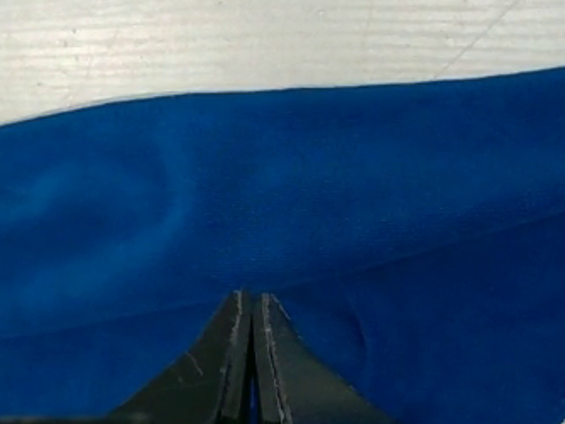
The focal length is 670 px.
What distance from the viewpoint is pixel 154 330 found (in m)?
0.25

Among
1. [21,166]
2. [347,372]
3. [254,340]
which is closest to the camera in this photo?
[254,340]

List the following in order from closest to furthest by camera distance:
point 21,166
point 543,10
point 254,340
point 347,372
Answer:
point 254,340, point 543,10, point 347,372, point 21,166

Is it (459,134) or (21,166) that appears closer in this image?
(459,134)

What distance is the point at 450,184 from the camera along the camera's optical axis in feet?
0.69

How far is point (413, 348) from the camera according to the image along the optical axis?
0.23m

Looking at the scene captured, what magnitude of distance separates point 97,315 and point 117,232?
0.107 ft

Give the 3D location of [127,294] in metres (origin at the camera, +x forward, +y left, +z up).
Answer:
(0.241, 0.057, -0.030)

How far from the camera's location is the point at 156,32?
0.786 ft

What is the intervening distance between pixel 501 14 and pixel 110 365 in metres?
0.19

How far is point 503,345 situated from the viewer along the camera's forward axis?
219 mm

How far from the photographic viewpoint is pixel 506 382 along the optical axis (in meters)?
0.22

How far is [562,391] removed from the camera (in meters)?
0.21

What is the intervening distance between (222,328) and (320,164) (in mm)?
116

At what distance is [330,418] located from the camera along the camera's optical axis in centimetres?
7.9

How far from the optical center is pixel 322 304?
0.754 feet

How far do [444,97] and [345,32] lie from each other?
0.04 m

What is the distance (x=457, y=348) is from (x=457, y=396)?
1.6 centimetres

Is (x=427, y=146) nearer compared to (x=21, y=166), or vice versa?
(x=427, y=146)

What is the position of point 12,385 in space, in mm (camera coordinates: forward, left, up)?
(277, 115, -74)

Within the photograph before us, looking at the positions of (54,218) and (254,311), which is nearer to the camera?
(254,311)

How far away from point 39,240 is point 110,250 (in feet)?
0.10

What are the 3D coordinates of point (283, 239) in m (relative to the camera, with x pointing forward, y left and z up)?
(0.223, 0.000, -0.009)
